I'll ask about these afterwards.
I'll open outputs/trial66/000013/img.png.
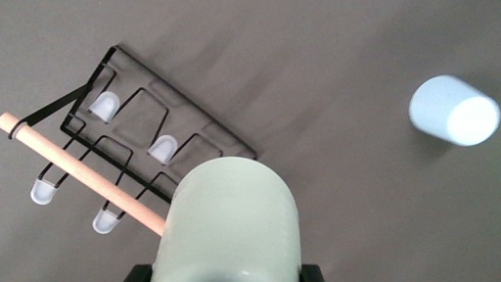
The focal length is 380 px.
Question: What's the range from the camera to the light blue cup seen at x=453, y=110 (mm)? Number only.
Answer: 411

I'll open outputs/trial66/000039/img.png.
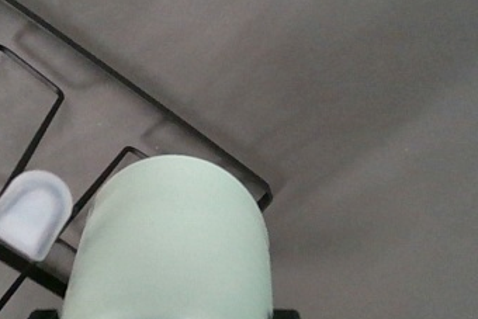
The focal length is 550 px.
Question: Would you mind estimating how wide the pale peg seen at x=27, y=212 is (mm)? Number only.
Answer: 19

